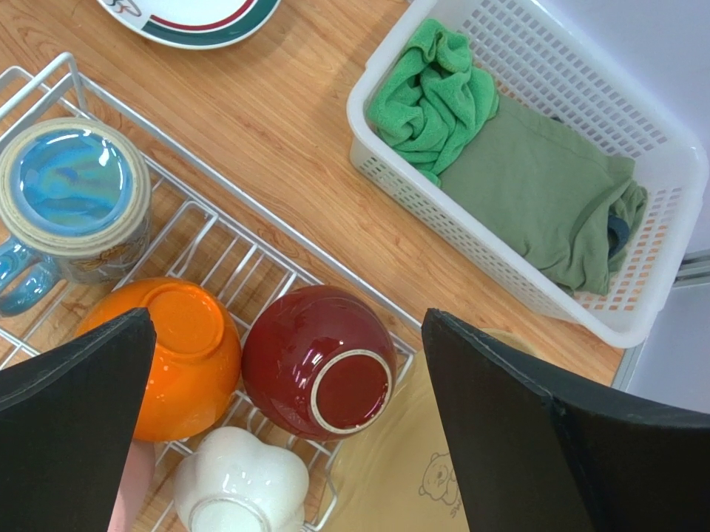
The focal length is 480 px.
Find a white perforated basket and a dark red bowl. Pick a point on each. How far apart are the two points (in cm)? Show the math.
White perforated basket: at (552, 69), depth ~ 50.7 cm
Dark red bowl: at (318, 353), depth ~ 31.1 cm
Offset in the image plane ~ 37.5 cm
Depth offset = 50.7 - 31.1 = 19.6 cm
Total distance = sqrt(offset in the image plane**2 + depth offset**2) = sqrt(37.5**2 + 19.6**2) = 42.3 cm
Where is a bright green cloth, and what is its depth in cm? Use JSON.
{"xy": [433, 104], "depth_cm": 45.5}
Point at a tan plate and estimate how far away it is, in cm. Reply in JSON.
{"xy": [394, 475], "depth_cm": 34.1}
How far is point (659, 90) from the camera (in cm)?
48.4
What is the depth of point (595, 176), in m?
0.520
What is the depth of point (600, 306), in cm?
47.3
